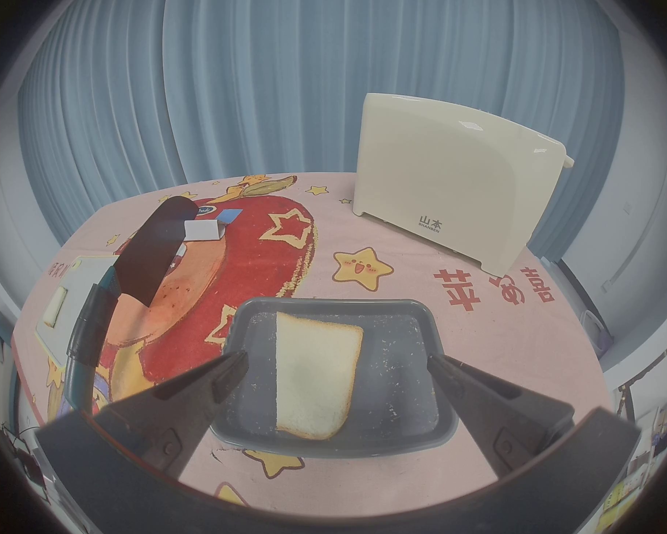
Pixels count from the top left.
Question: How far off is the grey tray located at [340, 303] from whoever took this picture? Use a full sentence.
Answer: The camera sees the grey tray located at [340, 303] at a depth of 0.150 meters.

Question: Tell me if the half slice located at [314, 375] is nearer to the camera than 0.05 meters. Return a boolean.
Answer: False

